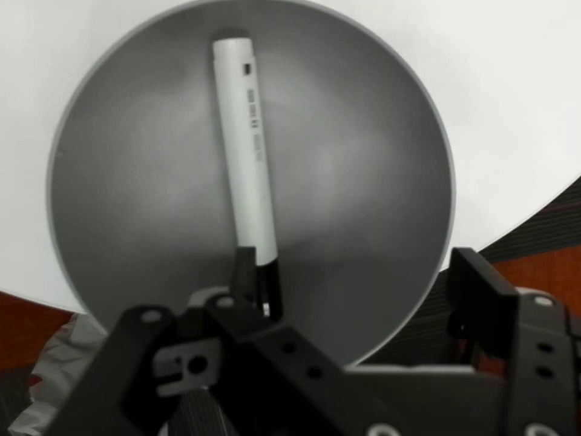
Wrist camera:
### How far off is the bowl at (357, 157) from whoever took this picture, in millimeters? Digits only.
227

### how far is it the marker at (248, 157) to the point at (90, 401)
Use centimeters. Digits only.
14.3

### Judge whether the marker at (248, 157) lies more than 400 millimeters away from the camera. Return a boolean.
False

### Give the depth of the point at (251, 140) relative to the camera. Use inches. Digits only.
8.2

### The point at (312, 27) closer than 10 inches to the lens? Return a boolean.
True

